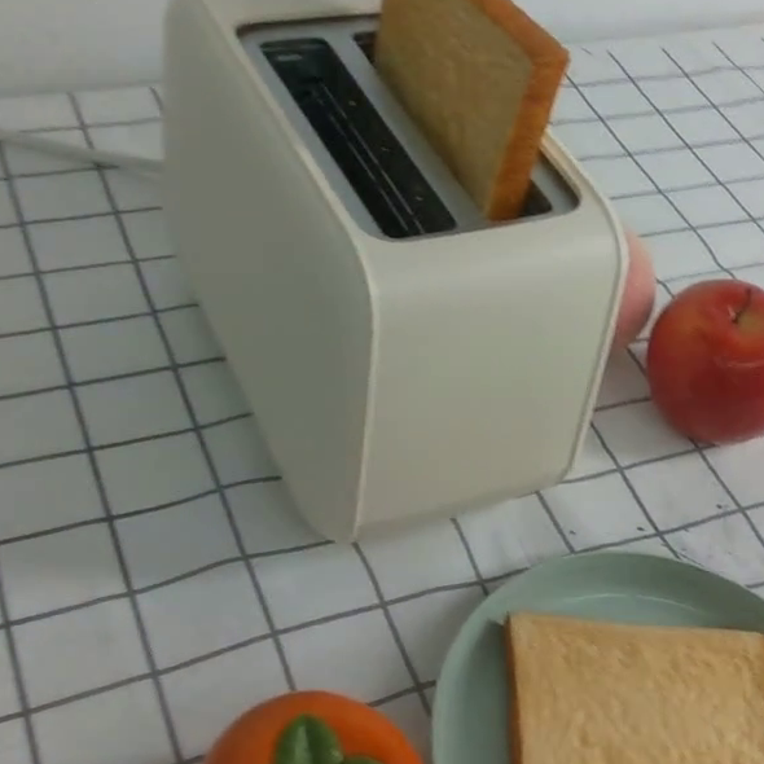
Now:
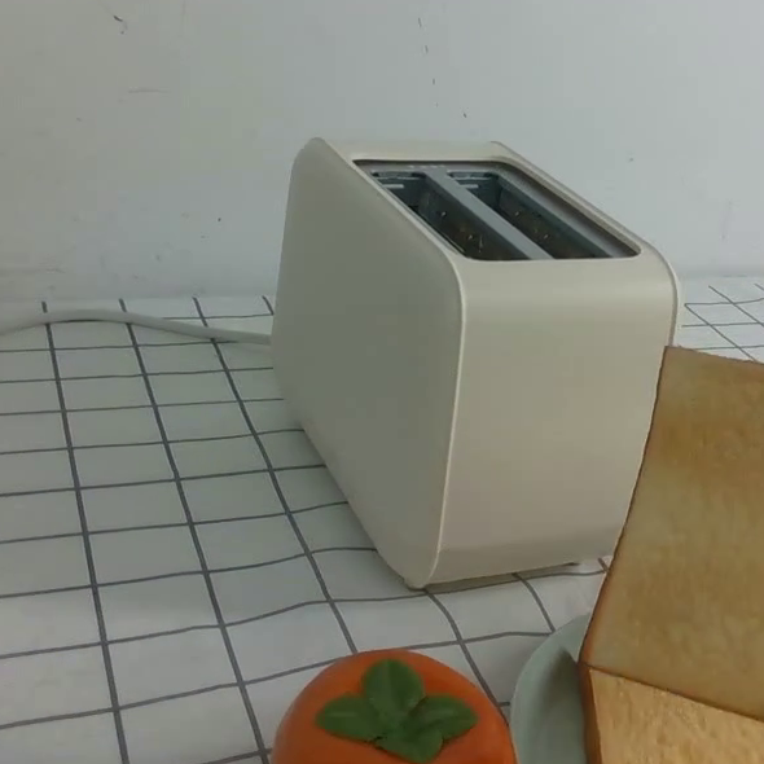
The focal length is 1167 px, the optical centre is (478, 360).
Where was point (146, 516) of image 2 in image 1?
[40, 441]
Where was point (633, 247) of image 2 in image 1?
[575, 190]
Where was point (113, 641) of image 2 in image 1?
[16, 622]
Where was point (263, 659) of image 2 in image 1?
[177, 641]
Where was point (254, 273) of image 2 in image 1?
[146, 58]
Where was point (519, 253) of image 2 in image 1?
[443, 210]
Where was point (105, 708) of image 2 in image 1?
[14, 714]
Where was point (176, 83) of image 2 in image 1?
out of view
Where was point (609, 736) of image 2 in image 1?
[527, 738]
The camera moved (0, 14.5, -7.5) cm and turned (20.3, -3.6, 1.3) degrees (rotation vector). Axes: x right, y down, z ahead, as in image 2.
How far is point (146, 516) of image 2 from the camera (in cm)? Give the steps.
Match in image 1: (40, 441)
Lens distortion: small
Corrected for the turn = (40, 441) rotated by (-20.3, 3.6, -1.3) degrees = (93, 889)
Disparity in y = 889 - 516 = 373 px
Pixels from centre = 889 - 360 = 529 px
Depth = (focal length * move down - pixels from centre * move ahead) / disparity = (1167 * 14.5 - 529 * (-7.5)) / 373 = (16921.5 - (-3967.5)) / 373 = 20889 / 373 = 56.0 cm
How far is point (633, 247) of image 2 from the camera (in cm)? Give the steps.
Match in image 1: (575, 190)
Lens distortion: small
Corrected for the turn = (575, 190) rotated by (-20.3, 3.6, -1.3) degrees = (652, 606)
Disparity in y = 606 - 247 = 359 px
Pixels from centre = 606 - 360 = 246 px
Depth = (focal length * move down - pixels from centre * move ahead) / disparity = (1167 * 14.5 - 246 * (-7.5)) / 359 = (16921.5 - (-1845)) / 359 = 18766.5 / 359 = 52.3 cm
